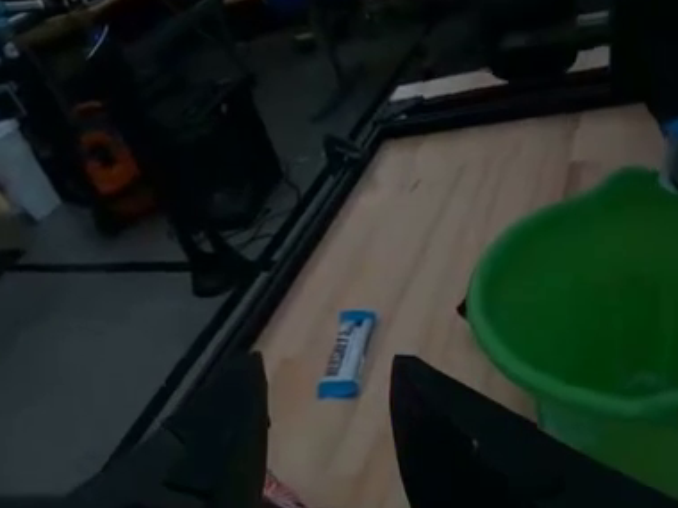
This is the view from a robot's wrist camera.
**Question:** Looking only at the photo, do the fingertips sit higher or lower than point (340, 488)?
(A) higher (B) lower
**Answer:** A

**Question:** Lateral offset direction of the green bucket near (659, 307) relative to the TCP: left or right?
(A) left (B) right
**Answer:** B

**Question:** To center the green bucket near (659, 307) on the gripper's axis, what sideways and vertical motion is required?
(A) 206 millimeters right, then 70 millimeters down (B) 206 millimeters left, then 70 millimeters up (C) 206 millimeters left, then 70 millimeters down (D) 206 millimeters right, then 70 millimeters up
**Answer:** A

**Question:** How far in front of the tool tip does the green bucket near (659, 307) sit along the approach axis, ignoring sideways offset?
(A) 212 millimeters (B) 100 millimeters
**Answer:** A

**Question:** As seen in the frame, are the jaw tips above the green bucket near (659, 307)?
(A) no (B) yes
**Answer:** A

